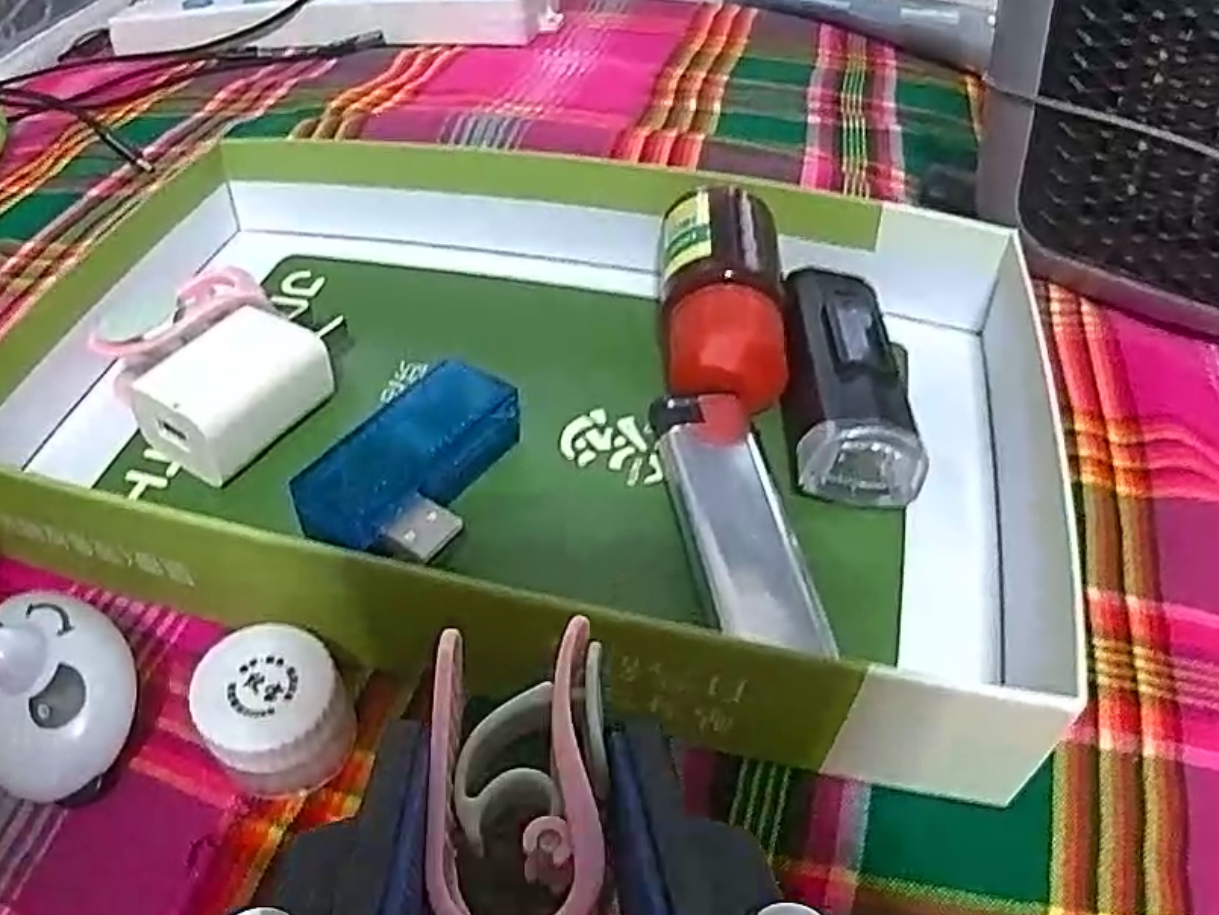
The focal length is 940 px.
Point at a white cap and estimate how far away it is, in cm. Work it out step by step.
Location: (269, 706)
Endpoints: (220, 641), (330, 775)
Apparent size = √((330 - 220)² + (775 - 641)²) = 173 px
Physical size ≈ 3.0 cm
Distance = focal length · physical size / apparent size = 940 · 3.0 / 173 = 16.3 cm
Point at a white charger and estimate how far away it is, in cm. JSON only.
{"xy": [231, 390], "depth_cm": 20.3}
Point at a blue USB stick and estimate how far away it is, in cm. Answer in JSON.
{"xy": [408, 459], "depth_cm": 19.3}
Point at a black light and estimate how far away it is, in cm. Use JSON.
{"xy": [852, 387], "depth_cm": 19.1}
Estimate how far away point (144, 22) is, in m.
0.446
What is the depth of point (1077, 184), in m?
0.221
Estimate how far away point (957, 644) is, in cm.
17.0
